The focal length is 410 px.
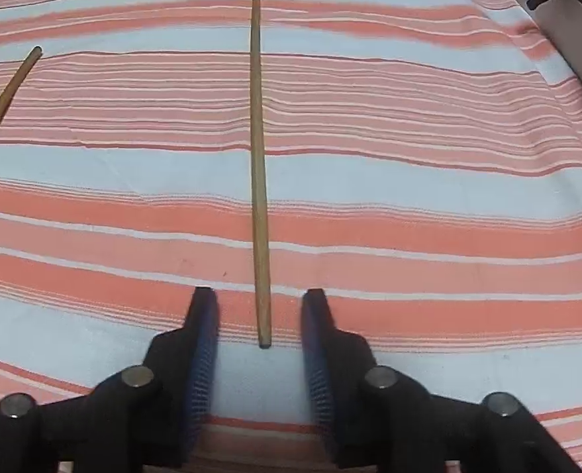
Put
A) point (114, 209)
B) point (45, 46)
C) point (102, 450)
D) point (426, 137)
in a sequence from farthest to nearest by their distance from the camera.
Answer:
1. point (45, 46)
2. point (426, 137)
3. point (114, 209)
4. point (102, 450)

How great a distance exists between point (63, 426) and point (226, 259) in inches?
3.35

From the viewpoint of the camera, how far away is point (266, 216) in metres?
0.15

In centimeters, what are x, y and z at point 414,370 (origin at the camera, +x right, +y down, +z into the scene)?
(3.9, 4.3, 12.0)

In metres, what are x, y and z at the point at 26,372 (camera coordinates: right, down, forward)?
(-0.088, 0.049, 0.112)

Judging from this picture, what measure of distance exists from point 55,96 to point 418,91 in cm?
20.3

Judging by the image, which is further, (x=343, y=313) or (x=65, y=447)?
(x=343, y=313)

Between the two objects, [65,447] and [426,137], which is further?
[426,137]

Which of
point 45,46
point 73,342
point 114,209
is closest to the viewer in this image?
point 73,342

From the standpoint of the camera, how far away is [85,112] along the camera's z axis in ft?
0.61

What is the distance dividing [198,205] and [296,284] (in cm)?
5.0

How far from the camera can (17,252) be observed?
0.14 m

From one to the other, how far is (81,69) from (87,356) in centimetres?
17.7

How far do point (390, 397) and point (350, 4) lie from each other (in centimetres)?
26.6

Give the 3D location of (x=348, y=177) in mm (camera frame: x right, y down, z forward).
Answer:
(24, -24, 164)

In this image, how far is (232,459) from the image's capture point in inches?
4.12

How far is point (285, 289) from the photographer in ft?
0.45

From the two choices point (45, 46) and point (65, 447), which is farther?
point (45, 46)

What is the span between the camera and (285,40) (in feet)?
0.73

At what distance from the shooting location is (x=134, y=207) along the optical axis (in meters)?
0.15

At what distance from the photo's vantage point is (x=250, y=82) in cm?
20.0

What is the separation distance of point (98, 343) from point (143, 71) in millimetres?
156

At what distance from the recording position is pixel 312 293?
0.407 ft
